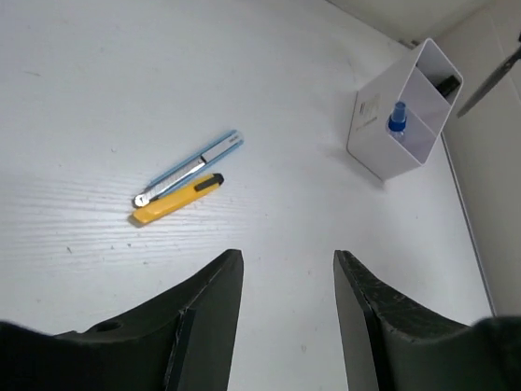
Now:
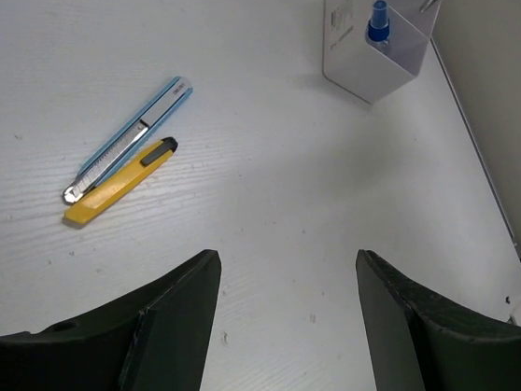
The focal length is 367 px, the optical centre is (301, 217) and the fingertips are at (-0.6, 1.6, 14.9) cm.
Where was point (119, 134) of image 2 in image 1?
[183, 164]
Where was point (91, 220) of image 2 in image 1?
[149, 223]
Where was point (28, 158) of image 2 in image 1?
[116, 167]
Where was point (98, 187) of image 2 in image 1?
[160, 199]
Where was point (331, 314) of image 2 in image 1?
[320, 349]
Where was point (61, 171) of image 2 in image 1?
[136, 181]
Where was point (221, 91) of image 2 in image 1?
[264, 147]
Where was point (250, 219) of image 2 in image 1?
[268, 252]
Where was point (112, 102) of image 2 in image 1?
[183, 139]
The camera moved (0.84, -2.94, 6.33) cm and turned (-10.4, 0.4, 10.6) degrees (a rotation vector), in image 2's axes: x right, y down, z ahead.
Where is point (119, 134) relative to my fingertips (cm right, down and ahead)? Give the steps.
Same point in image 1: (183, 164)
Lens distortion: small
Without the rotation = (183, 164) rotated by (10.4, -0.4, -10.6) degrees = (161, 118)
Shift in x = 161 - 119 = 42 px
Pixels from centre = 161 - 301 = -140 px
Depth = (focal length * move right - pixels from centre * move ahead) / shift = (367 * 0.84 - (-140) * 6.33) / 42 = (308.28 - (-886.2)) / 42 = 1194.48 / 42 = 28.4 cm
Right of the camera ≈ -14.3 cm
Down from the camera ≈ -6.4 cm
From the fingertips = (right, down, depth) - fingertips = (-14.3, -6.4, 28.4) - (-0.6, 1.6, 14.9) = (-13.7, -8.0, 13.5) cm
Between the fingers? no
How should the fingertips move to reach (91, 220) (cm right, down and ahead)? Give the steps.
Same point in image 1: (149, 223)
Lens distortion: small
Without the rotation = (149, 223) rotated by (10.4, -0.4, -10.6) degrees = (143, 185)
Shift in x = 143 - 91 = 52 px
Pixels from centre = 143 - 301 = -158 px
Depth = (focal length * move right - pixels from centre * move ahead) / shift = (367 * 0.84 - (-158) * 6.33) / 52 = (308.28 - (-1000.14)) / 52 = 1308.42 / 52 = 25.2 cm
Right of the camera ≈ -14.6 cm
Down from the camera ≈ 0.2 cm
From the fingertips = (right, down, depth) - fingertips = (-14.6, 0.2, 25.2) - (-0.6, 1.6, 14.9) = (-14.0, -1.4, 10.3) cm
Between the fingers? no
